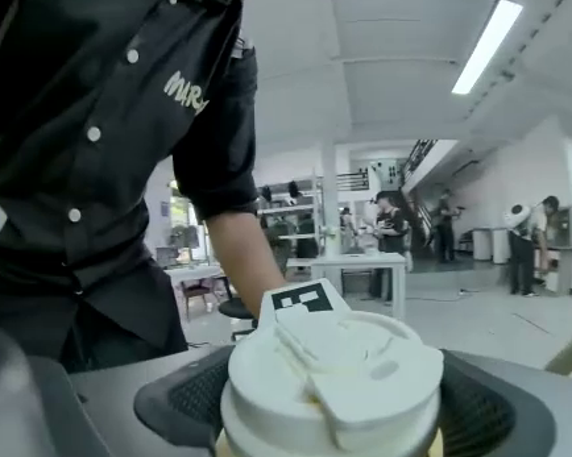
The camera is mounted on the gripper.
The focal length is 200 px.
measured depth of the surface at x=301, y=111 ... 9.8ft
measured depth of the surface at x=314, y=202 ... 9.7ft
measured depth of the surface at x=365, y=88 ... 7.6ft
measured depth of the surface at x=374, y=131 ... 10.3ft
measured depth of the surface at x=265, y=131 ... 11.8ft
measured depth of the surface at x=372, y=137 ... 10.5ft
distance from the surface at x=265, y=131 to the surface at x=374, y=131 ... 6.4ft
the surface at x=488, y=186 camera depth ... 10.1ft
